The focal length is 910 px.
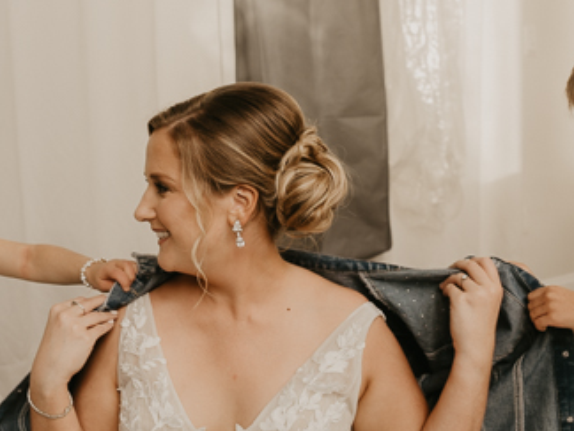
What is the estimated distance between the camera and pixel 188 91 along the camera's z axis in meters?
3.33

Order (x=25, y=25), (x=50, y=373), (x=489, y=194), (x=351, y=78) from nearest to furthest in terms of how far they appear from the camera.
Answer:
(x=50, y=373)
(x=25, y=25)
(x=351, y=78)
(x=489, y=194)

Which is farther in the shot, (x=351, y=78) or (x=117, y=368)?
(x=351, y=78)

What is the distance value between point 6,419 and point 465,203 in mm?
3140

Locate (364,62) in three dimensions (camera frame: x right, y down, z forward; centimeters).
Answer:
(31, -62, 381)

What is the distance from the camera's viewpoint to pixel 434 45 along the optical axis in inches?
162

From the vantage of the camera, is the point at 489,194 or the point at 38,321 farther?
the point at 489,194

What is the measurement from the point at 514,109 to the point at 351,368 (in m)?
3.49

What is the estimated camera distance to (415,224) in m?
4.21

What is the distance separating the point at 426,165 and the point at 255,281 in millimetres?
2838

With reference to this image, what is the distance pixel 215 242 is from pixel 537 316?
0.52m

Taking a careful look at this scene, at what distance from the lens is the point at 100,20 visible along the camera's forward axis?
3.04m

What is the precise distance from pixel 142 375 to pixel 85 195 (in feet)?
5.75

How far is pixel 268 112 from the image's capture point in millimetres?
1337

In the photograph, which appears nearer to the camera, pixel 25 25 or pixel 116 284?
pixel 116 284

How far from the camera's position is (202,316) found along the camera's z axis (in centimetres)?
141

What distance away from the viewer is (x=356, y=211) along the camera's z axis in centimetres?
388

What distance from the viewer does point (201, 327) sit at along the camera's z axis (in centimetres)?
141

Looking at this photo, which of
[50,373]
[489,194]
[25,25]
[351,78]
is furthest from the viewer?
[489,194]

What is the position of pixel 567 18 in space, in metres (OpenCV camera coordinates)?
(1.52, -1.06, 5.14)

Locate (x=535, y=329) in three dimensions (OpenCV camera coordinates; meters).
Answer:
(0.39, 0.18, 1.47)

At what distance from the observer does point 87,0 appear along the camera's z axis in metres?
3.01

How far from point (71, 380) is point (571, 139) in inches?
173
